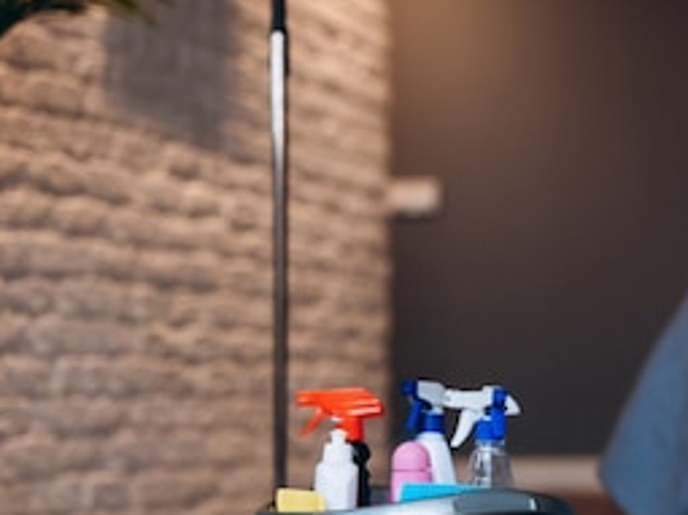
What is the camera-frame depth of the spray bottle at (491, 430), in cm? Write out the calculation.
Edges: (498, 385), (490, 488)
True size parallel to the image plane ≈ 11.3 cm
Apparent size = sqrt((498 - 490)^2 + (488 - 385)^2) = 103 px
Focal length ≈ 2100 px
Distance from the camera = focal length * true size / apparent size = 2100 * 11.3 / 103 = 230.4 cm
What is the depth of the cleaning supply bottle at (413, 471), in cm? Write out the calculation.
Edges: (399, 444), (398, 500)
True size parallel to the image plane ≈ 6.0 cm
Apparent size = sqrt((399 - 398)^2 + (500 - 444)^2) = 56 px
Distance from the camera = focal length * true size / apparent size = 2100 * 6.0 / 56 = 225.0 cm
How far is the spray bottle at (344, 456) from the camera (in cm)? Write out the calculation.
Edges: (336, 387), (336, 511)
True size parallel to the image plane ≈ 13.2 cm
Apparent size = 511 - 387 = 124 px
Distance from the camera = focal length * true size / apparent size = 2100 * 13.2 / 124 = 223.5 cm
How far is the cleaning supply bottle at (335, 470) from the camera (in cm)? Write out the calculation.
Edges: (336, 429), (335, 511)
True size parallel to the image plane ≈ 8.7 cm
Apparent size = sqrt((336 - 335)^2 + (511 - 429)^2) = 82 px
Distance from the camera = focal length * true size / apparent size = 2100 * 8.7 / 82 = 222.8 cm
